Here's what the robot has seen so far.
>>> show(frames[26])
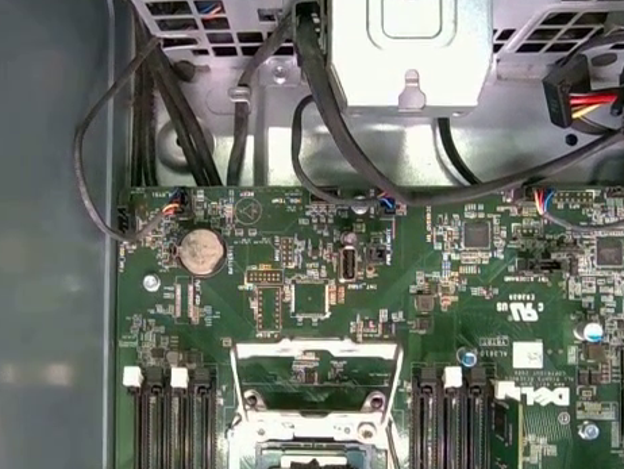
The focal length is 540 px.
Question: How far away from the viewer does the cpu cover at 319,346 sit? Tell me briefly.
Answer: About 238 mm from the camera.

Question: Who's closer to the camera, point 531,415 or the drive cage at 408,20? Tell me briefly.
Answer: The nearer one is the drive cage at 408,20.

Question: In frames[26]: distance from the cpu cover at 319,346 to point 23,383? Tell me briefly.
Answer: It comes to 122 mm.

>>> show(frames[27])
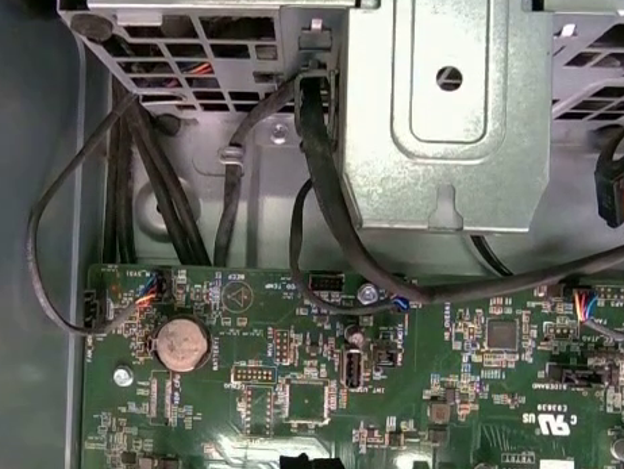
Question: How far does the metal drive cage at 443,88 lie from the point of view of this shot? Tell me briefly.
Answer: Estimated at 131 mm.

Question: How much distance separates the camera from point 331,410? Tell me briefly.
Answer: Around 203 mm.

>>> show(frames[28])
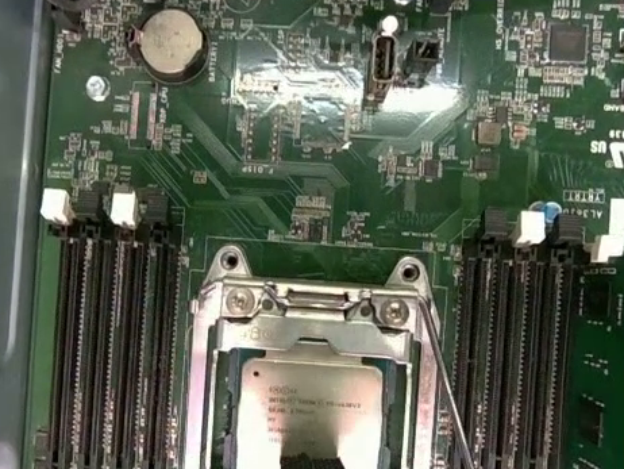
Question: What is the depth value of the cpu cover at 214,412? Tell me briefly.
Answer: It's 160 mm away.

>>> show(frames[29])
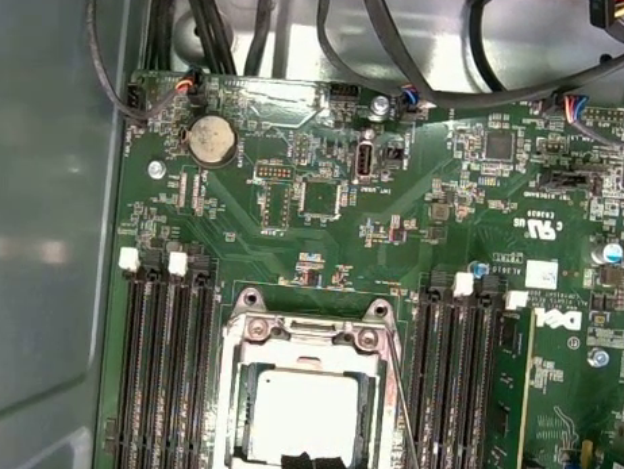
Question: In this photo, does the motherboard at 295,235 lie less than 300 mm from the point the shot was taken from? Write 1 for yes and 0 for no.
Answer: 1

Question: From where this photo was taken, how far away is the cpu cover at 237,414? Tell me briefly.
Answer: About 222 mm from the camera.

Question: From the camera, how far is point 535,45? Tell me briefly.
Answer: It's roughly 252 mm from the lens.

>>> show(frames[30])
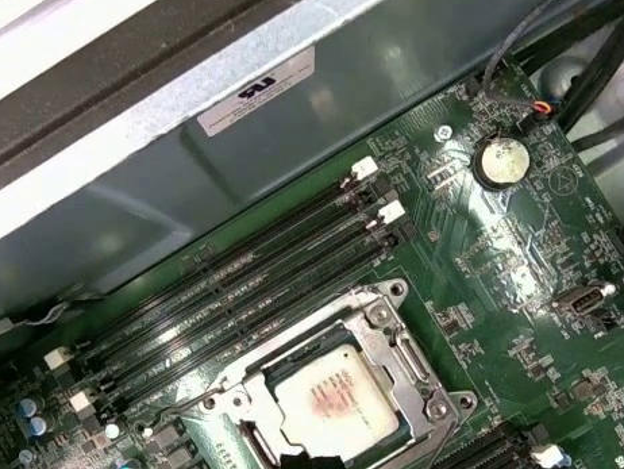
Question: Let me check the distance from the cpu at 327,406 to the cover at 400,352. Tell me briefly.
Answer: I'd say 38 mm.

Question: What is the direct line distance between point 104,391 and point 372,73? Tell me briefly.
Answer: About 163 mm apart.

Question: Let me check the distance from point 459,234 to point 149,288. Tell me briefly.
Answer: That's roughly 136 mm.

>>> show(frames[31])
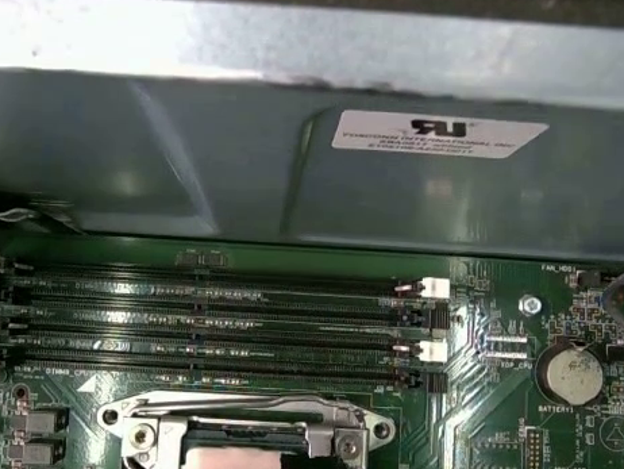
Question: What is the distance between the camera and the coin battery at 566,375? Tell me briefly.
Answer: The camera is 187 mm from the coin battery at 566,375.

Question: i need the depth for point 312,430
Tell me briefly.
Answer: 176 mm from the camera.

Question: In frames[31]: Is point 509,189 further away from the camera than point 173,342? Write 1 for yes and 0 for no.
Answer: 0

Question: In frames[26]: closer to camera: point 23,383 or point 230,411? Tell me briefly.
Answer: Should be point 23,383.

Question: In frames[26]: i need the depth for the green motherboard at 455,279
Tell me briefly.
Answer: About 241 mm.

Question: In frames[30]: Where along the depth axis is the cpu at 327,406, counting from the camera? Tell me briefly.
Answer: It's 217 mm away.

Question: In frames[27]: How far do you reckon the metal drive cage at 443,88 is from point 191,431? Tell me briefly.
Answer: Roughly 154 mm in a straight line.

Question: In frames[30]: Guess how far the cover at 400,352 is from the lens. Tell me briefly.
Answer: 221 mm.

